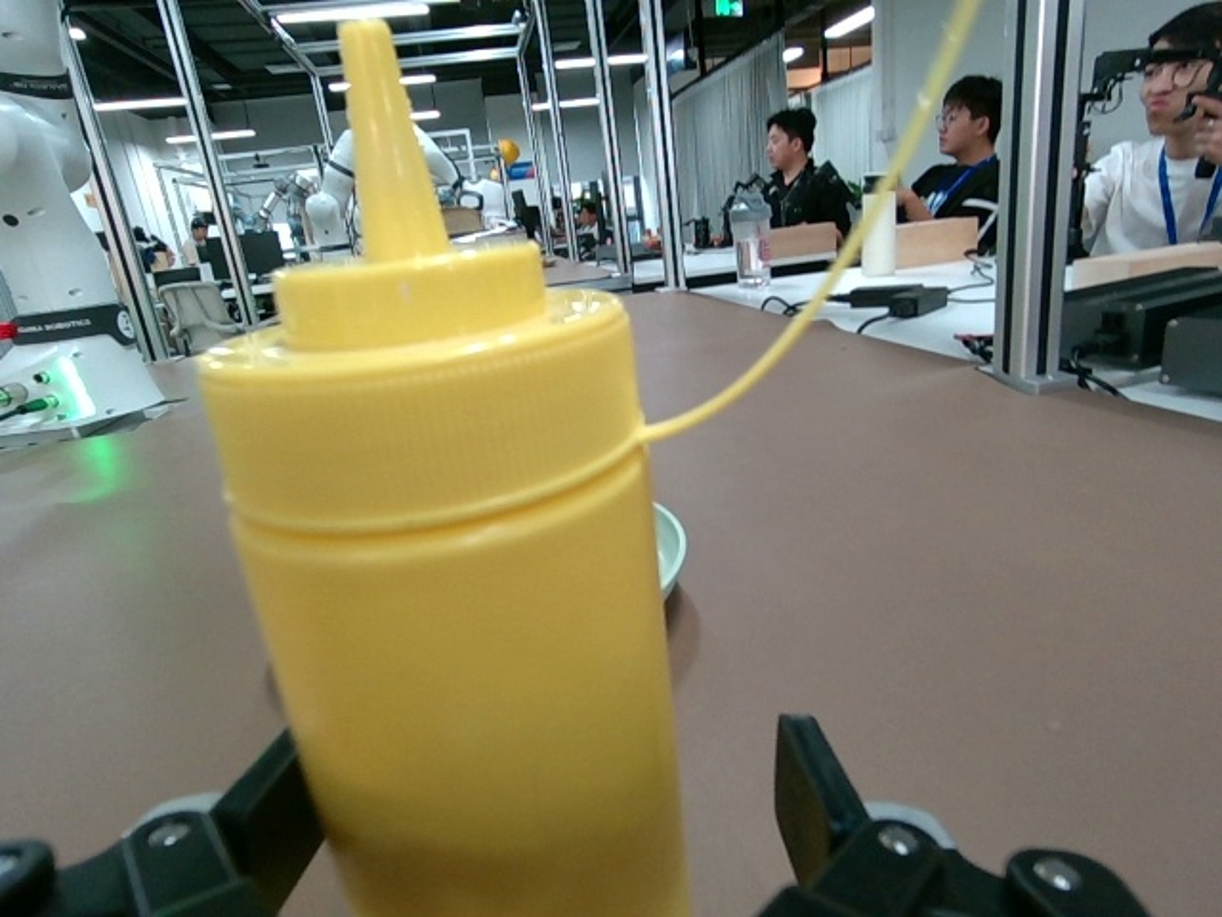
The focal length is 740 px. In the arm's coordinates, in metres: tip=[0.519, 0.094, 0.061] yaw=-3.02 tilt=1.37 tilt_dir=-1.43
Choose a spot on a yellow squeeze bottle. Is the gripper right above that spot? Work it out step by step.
Yellow squeeze bottle: pixel (430, 440)
Where the gripper would land: below the image
Error right in the image: about -0.002 m
Error up in the image: about -0.054 m (measured in the arm's xy plane; from this camera angle, the point appears above the landing spot)
Image right, in the arm's axes = (cos(yaw), sin(yaw)) = (cos(-3.02), sin(-3.02)) = (-0.993, -0.121)
Image up, in the arm's axes = (-sin(yaw), cos(yaw)) = (0.121, -0.993)
Move = error right * image right + error up * image up = -0.002 * (-0.993, -0.121) + (-0.054) * (0.121, -0.993) = (-0.005, 0.054) m
New position = tip + move = (0.519, 0.094) + (-0.005, 0.054) = (0.514, 0.148) m
Distance to move = sqrt((-0.005)^2 + 0.054^2) = 0.054 m
Lined up (within 0.02 m)? 0.054 >= 0.02, so no
